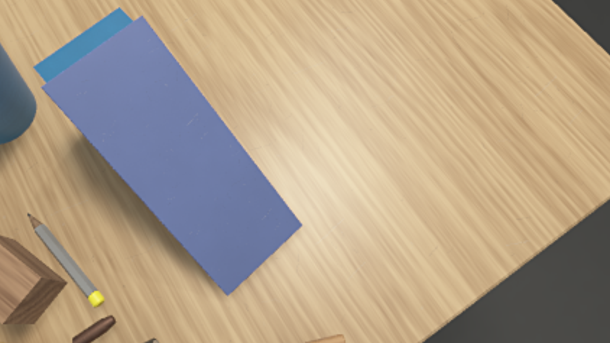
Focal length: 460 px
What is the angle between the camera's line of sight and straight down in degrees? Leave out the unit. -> 18
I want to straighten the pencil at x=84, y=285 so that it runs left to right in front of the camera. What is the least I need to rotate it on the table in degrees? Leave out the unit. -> 44
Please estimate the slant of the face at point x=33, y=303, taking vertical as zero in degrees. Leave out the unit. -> 0
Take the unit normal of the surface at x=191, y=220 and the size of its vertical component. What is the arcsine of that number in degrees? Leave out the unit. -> 56
